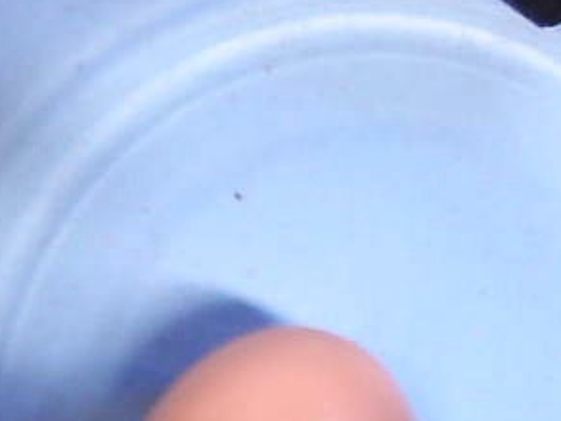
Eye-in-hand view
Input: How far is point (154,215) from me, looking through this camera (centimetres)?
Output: around 15.3 cm
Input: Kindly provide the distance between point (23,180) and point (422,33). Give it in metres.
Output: around 0.077 m
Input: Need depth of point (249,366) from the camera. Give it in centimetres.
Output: around 11.7 cm
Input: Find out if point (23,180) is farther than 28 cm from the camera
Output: no
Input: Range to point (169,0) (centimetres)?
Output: around 14.7 cm
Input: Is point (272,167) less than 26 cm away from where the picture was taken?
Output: yes
